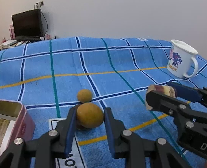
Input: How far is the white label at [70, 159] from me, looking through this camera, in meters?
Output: 0.120m
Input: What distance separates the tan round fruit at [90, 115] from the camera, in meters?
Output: 0.107m
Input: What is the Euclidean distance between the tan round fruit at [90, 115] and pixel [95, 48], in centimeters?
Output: 24.3cm
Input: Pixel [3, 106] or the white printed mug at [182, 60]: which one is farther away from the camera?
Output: the white printed mug at [182, 60]
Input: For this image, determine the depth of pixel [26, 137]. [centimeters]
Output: 11.7cm
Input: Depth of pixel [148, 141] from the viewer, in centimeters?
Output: 7.6cm
